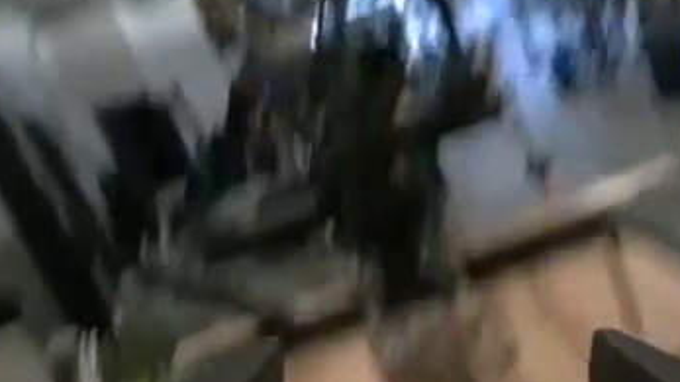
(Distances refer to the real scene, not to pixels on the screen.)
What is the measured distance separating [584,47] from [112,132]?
3076 millimetres

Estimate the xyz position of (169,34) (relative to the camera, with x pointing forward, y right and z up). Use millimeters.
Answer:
(3771, -956, 879)

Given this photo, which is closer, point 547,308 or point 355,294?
point 547,308

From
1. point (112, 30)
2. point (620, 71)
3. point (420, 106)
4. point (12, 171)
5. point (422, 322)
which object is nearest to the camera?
point (422, 322)

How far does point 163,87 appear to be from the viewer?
378.2cm

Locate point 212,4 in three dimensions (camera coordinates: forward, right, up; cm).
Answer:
(375.8, -71.0, 104.3)

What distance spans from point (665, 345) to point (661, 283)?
11.2 cm

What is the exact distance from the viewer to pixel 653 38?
4.251 m

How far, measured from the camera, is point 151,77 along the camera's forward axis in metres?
3.774

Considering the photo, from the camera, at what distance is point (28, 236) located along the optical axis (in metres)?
0.704

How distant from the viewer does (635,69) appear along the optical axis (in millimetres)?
4299

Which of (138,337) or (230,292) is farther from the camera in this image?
(230,292)

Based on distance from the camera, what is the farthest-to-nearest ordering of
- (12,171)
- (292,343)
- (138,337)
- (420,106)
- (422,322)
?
1. (292,343)
2. (12,171)
3. (138,337)
4. (420,106)
5. (422,322)

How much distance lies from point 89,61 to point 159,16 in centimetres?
46.7

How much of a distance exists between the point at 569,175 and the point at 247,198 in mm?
2999

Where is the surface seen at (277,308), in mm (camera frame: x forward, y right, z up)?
(763, -74, -142)

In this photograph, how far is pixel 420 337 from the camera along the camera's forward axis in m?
0.450

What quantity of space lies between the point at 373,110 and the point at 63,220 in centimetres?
38.0

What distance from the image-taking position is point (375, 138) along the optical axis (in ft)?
1.898

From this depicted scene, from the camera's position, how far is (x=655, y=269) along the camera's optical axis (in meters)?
0.596

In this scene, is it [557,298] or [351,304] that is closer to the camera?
[557,298]

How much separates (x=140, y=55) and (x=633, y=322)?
3628 millimetres

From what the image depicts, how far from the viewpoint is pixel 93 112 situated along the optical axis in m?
3.733
